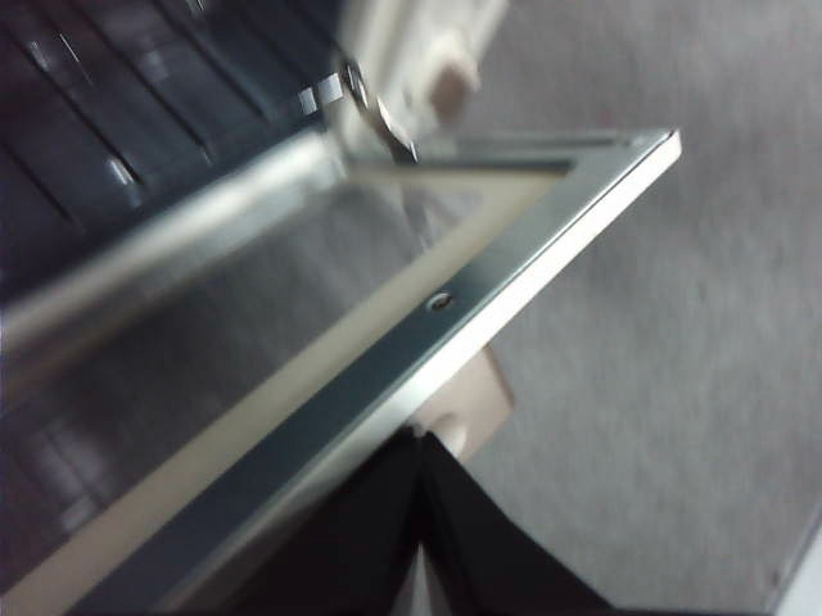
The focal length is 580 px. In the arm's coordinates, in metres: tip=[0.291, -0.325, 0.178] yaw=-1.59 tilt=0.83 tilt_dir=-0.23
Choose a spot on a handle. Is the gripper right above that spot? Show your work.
Handle: at (478, 403)
Spot straight below the gripper: (345, 523)
Error right in the image ≈ 0.017 m
Error up in the image ≈ 0.015 m
Image right, in the arm's axes = (cos(yaw), sin(yaw)) = (cos(-1.59), sin(-1.59)) = (-0.019, -1.000)
Image up, in the arm's axes = (-sin(yaw), cos(yaw)) = (1.000, -0.019)
Move = error right × image right + error up × image up = 0.017 × (-0.019, -1.000) + 0.015 × (1.000, -0.019) = (0.015, -0.017) m
New position = tip + move = (0.291, -0.325) + (0.015, -0.017) = (0.306, -0.342) m
Distance to move = √(0.015² + (-0.017)²) = 0.023 m
Lined up (within 0.02 m)? 0.023 ≥ 0.02, so no
